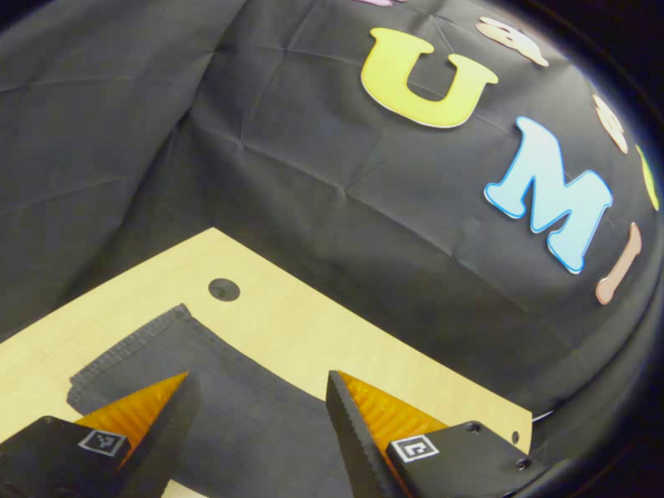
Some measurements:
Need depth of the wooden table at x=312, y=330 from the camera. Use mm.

The wooden table at x=312, y=330 lies at roughly 463 mm from the camera.

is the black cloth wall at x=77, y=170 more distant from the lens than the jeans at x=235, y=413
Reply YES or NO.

YES

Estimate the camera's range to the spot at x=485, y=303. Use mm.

The range from the camera to the spot at x=485, y=303 is 596 mm.

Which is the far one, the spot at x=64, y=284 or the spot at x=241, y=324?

In terms of distance to the camera, between the spot at x=64, y=284 and the spot at x=241, y=324 the larger belongs to the spot at x=64, y=284.

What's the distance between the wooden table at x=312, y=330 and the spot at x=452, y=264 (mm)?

The distance of the wooden table at x=312, y=330 from the spot at x=452, y=264 is about 387 mm.

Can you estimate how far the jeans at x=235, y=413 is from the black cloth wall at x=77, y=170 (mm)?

The straight-line distance between the black cloth wall at x=77, y=170 and the jeans at x=235, y=413 is 884 mm.

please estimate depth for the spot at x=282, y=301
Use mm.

Seen from the camera, the spot at x=282, y=301 lies at a depth of 497 mm.

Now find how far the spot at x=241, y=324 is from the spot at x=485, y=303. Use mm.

Straight-line distance, the spot at x=485, y=303 to the spot at x=241, y=324: 584 mm.

